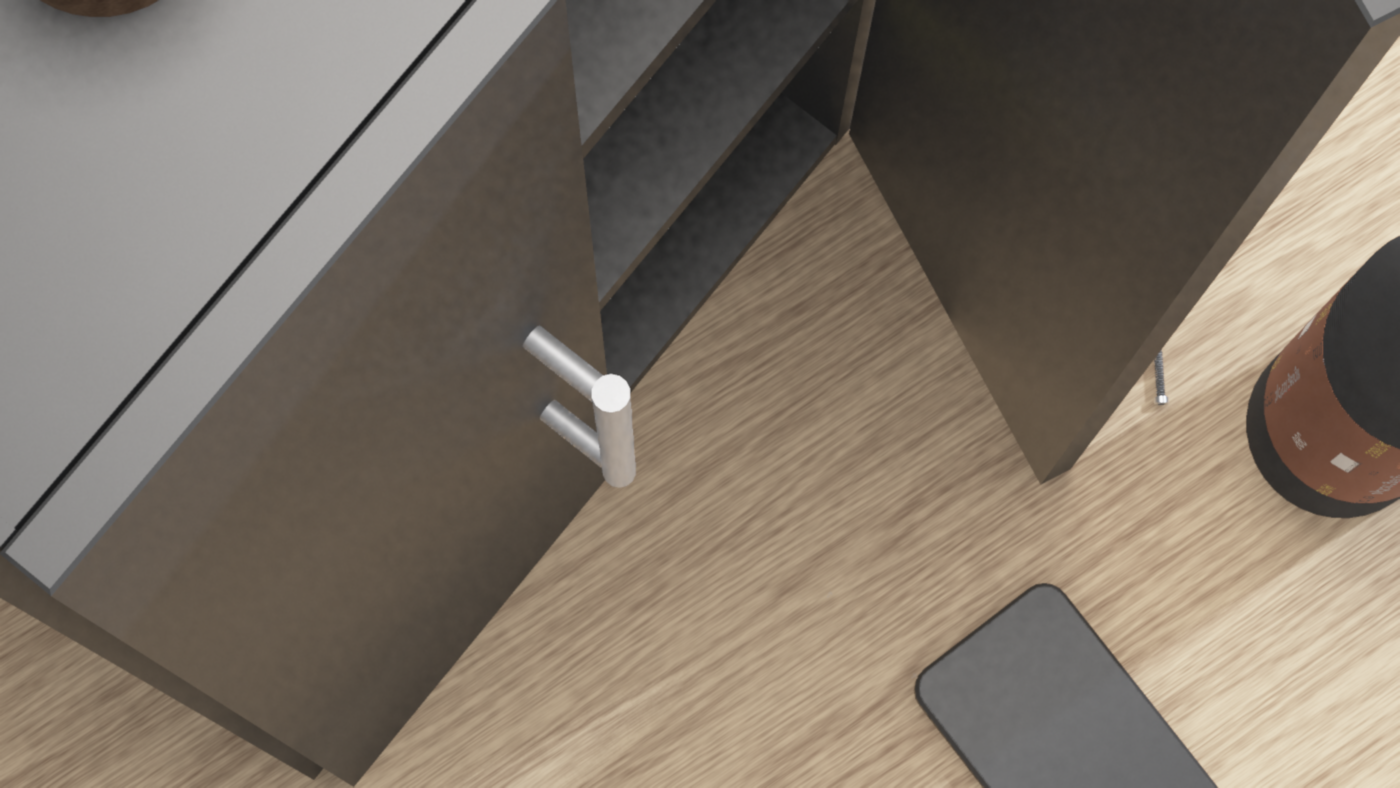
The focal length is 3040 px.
distance from camera to the bolt seen at 1160,381 (cm): 124
pixel 909,375 distance from lens (cm): 124
pixel 588,517 distance from viewpoint (cm): 123
depth order pixel 102,655 vs pixel 627,316 - farther: pixel 627,316
pixel 932,270 depth (from camera) (cm): 123
pixel 57,394 z distance from camera (cm): 63
measured depth of pixel 539,470 (cm): 107
